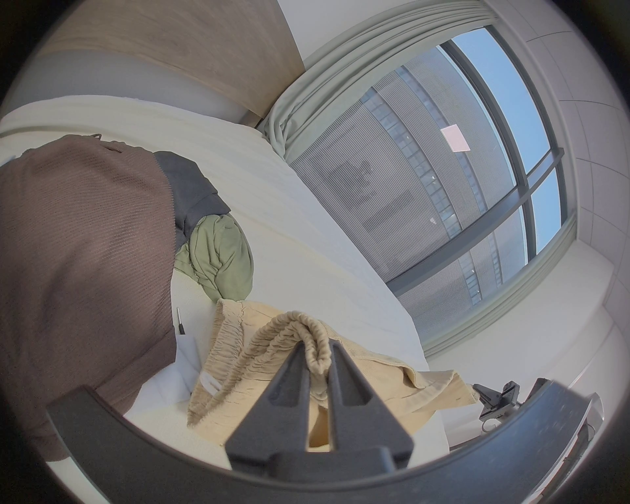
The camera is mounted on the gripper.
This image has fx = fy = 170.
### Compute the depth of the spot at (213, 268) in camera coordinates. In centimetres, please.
around 19.2 centimetres

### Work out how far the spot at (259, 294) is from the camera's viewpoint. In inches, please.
around 10.2 inches

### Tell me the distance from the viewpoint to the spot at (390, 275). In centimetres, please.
around 142.7 centimetres

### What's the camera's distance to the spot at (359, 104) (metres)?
around 0.870 metres

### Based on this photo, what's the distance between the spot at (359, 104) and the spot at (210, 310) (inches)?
around 51.6 inches

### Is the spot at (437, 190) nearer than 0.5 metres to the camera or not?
no

